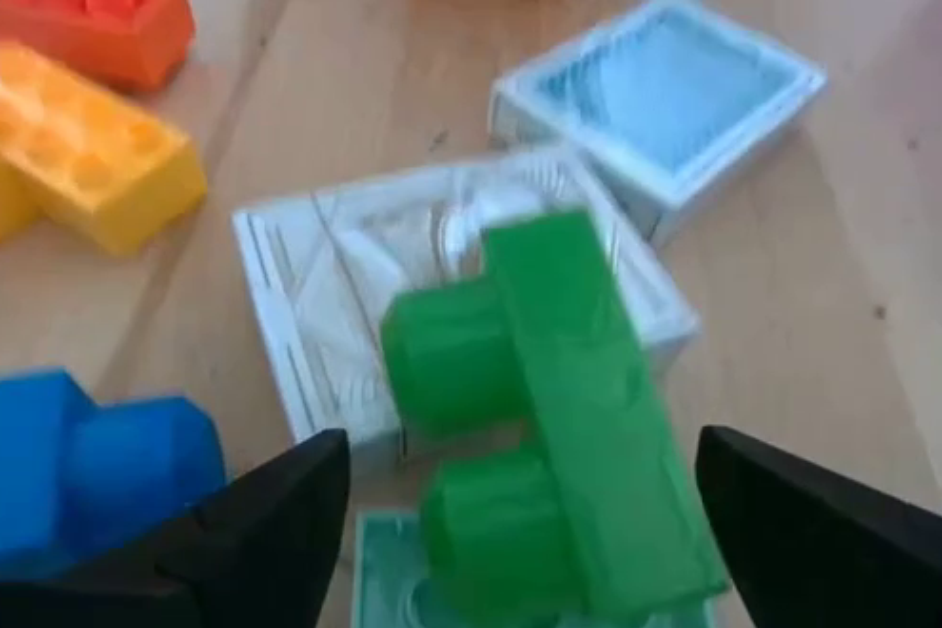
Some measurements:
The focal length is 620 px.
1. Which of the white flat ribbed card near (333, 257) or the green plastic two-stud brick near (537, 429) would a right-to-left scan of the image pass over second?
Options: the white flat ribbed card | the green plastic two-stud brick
the white flat ribbed card
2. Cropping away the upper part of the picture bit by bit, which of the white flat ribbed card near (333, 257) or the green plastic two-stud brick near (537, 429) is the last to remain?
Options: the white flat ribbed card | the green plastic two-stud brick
the green plastic two-stud brick
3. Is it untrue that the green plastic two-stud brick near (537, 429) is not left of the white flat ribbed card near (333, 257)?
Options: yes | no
no
